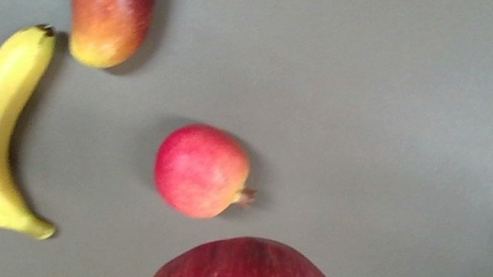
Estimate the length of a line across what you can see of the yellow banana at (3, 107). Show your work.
Actual size ≈ 16.2 cm
Endpoints: (2, 227), (4, 42)
Size in the image = √((4 - 2)² + (227 - 42)²) = 185 px
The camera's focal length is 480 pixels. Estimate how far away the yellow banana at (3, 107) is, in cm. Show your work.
Depth = focal length × actual size / size in the image = 480 × 16.2 / 185 = 42.0 cm
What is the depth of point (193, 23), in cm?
41.7
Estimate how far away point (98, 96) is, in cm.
43.0
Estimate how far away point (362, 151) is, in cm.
43.3
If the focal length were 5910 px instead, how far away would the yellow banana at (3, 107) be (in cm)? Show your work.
Depth = focal length × actual size / size in the image = 5910 × 16.2 / 185 = 517.5 cm
